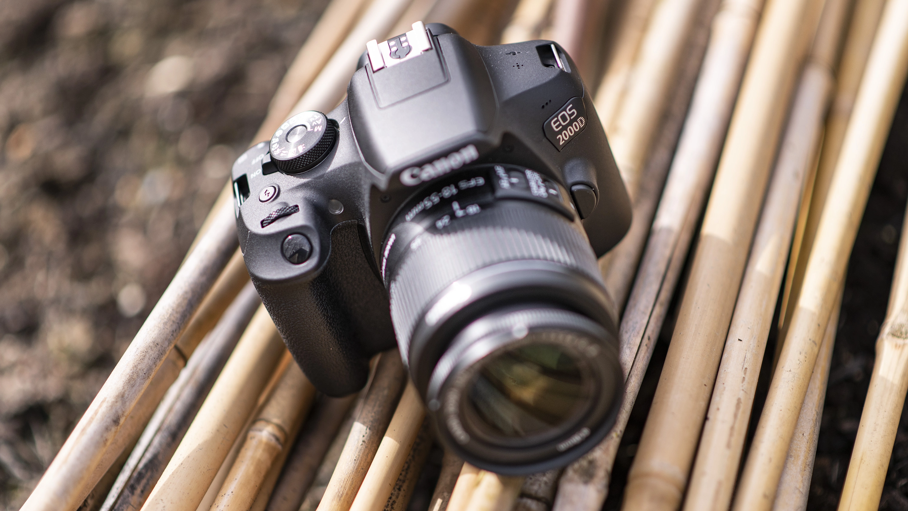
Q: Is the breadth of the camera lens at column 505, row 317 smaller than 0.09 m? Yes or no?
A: Yes
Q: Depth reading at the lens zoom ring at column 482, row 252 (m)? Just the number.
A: 0.311
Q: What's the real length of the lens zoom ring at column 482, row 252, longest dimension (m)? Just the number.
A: 0.063
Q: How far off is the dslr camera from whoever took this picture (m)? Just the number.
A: 0.318
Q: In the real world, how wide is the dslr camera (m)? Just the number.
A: 0.128
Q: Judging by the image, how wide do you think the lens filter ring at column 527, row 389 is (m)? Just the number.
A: 0.063
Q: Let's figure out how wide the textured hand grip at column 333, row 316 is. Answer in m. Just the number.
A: 0.046
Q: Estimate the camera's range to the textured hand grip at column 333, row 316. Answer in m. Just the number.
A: 0.369
